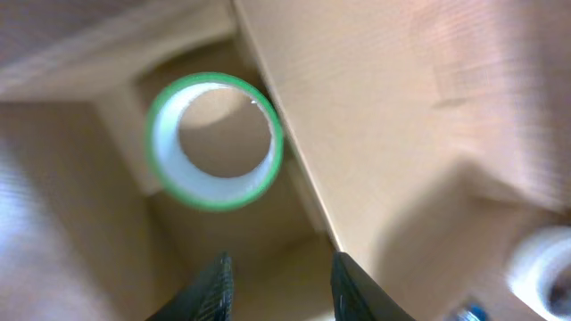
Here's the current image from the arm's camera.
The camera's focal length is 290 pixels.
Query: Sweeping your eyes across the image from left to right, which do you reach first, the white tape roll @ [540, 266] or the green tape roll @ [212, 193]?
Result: the green tape roll
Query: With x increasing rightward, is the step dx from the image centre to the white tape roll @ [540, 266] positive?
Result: yes
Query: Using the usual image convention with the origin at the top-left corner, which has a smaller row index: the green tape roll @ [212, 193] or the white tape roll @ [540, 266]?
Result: the green tape roll
